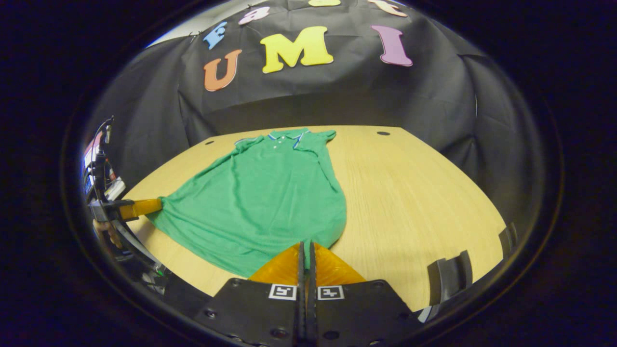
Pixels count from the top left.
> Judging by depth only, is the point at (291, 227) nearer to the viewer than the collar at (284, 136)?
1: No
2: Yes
2: Yes
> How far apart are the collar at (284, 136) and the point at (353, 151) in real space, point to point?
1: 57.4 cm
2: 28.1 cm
2: 28.1 cm
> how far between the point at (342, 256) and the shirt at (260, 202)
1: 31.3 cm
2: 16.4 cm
2: 16.4 cm
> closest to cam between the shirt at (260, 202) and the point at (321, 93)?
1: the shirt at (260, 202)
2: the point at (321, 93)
1: the shirt at (260, 202)
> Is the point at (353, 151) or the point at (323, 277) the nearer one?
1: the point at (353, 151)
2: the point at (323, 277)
2: the point at (323, 277)
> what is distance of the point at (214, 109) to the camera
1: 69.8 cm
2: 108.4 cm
1: 69.8 cm
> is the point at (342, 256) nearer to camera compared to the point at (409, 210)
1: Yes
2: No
1: Yes
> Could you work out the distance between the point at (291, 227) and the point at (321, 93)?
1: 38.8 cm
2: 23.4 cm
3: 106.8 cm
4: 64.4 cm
4: 64.4 cm
